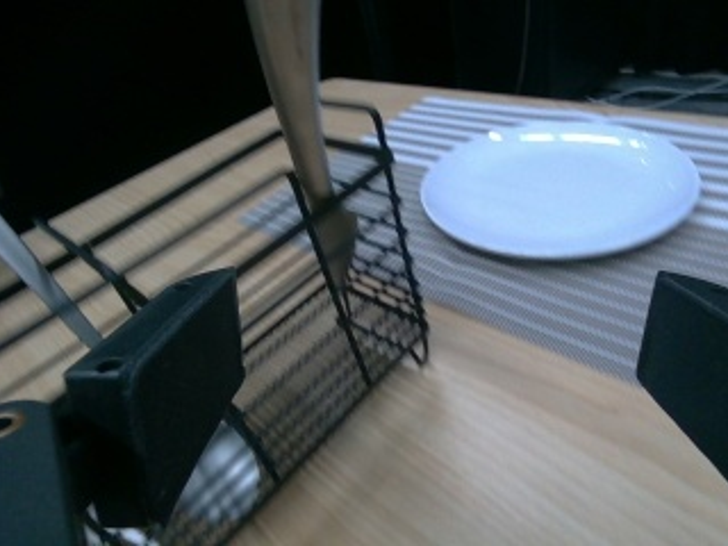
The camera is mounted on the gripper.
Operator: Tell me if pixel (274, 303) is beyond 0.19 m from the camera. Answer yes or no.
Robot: yes
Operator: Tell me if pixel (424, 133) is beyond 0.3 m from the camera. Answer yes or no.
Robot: yes
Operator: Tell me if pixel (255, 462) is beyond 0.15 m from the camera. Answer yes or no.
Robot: yes
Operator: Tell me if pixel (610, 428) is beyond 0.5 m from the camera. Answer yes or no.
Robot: no
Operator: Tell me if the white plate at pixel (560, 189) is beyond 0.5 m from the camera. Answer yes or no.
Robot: no
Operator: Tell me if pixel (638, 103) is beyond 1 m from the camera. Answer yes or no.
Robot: yes
